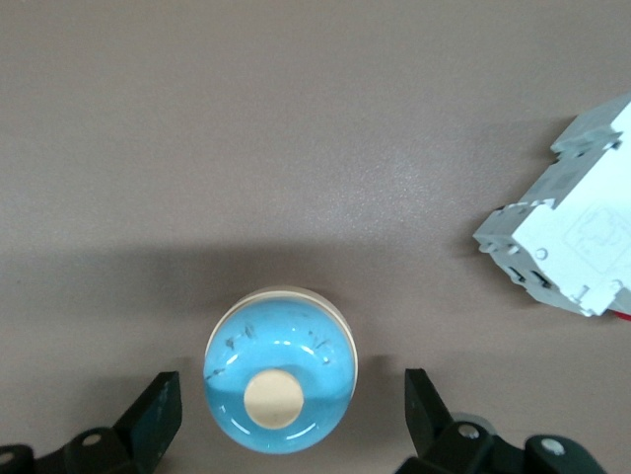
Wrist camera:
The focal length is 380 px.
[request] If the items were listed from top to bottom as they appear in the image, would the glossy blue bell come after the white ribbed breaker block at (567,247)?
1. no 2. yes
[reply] 2.
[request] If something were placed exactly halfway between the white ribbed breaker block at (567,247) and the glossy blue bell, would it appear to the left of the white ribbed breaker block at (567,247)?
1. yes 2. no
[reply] 1.
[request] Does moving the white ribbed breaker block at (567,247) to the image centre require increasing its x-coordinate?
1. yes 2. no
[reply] 2.
